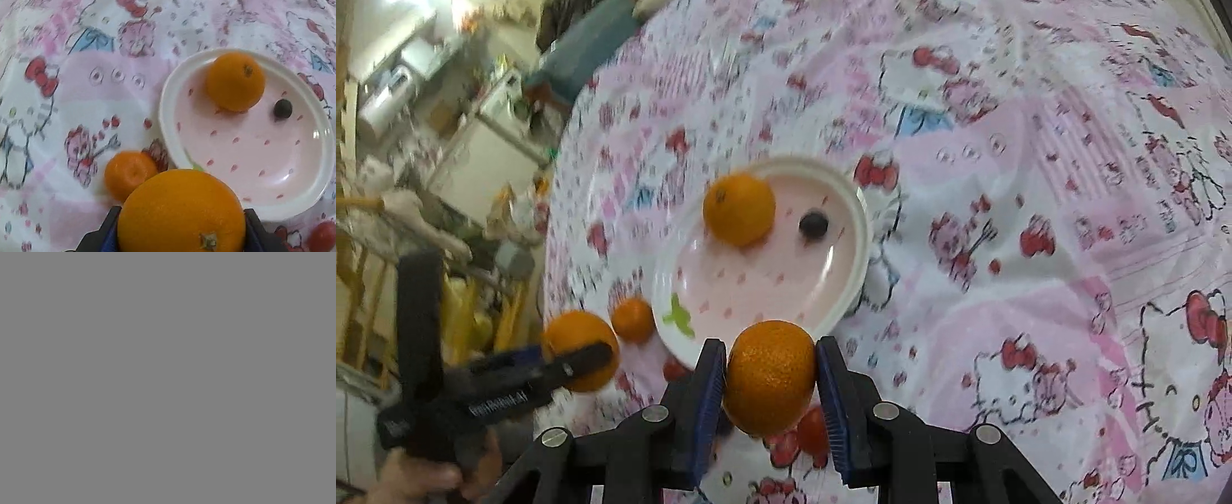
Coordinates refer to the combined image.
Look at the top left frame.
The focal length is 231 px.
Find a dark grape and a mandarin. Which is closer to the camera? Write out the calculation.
Dark grape: at (282, 109), depth: about 25.0 cm
Mandarin: at (130, 175), depth: about 17.3 cm
Depths: 17.3 < 25.0
Answer: mandarin
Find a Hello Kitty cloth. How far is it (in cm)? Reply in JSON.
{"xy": [31, 101], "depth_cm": 18.2}
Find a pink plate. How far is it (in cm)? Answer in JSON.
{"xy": [308, 198], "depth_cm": 20.0}
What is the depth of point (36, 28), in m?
0.202
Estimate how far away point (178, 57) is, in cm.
25.3
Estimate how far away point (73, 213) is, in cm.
17.3
